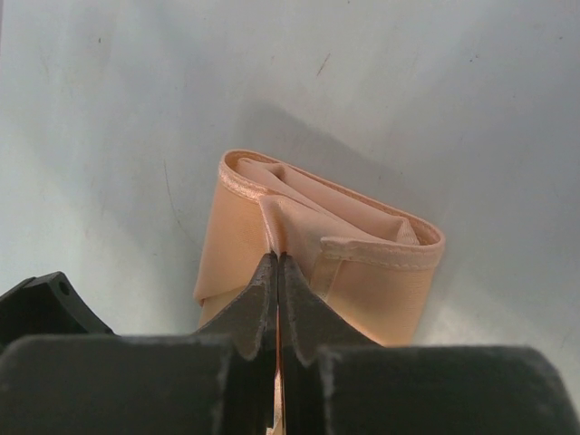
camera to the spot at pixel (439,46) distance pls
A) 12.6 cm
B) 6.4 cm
A
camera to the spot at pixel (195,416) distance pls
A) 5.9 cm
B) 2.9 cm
B
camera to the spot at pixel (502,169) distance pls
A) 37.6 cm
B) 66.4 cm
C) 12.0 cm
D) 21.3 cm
C
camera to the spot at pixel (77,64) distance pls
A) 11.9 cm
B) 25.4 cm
B
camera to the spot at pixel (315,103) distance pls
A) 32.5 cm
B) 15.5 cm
B
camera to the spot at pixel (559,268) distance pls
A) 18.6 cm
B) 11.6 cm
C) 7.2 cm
B
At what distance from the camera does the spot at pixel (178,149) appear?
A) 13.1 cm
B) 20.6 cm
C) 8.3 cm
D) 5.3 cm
B
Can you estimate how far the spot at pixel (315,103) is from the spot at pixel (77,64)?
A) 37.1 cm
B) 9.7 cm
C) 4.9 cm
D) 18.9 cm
D
